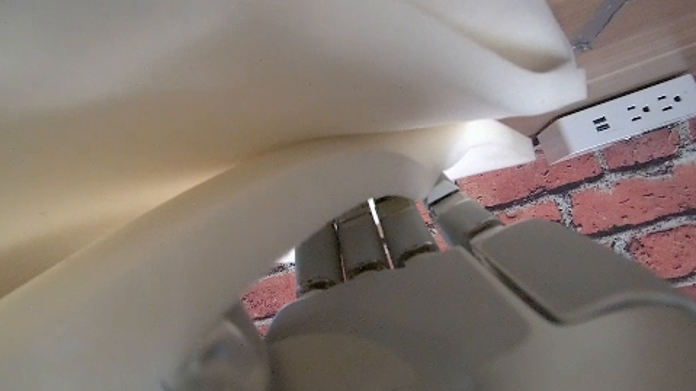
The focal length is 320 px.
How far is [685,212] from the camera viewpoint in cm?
48.0

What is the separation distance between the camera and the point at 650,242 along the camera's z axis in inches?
19.10

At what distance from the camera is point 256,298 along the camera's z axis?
56.8 centimetres

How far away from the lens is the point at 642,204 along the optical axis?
0.492 meters

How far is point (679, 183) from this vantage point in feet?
1.588

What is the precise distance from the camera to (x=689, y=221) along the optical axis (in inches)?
18.81

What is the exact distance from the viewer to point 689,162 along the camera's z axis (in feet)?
1.583
